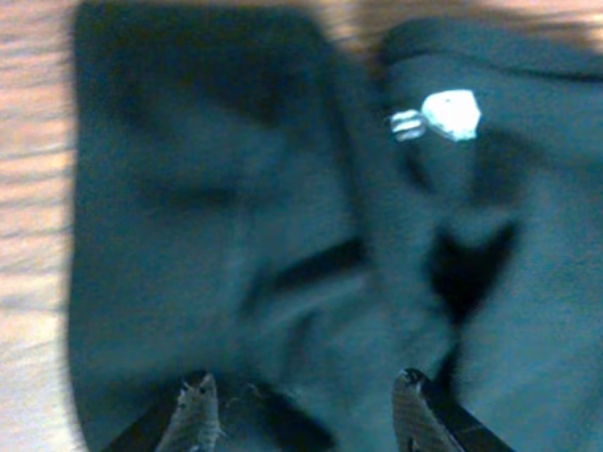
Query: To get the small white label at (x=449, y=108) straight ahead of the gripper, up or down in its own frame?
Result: Up.
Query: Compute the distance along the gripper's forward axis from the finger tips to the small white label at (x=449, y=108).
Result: 9 cm.
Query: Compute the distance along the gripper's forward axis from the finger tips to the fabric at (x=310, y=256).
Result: 8 cm.
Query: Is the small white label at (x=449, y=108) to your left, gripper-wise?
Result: Nope.
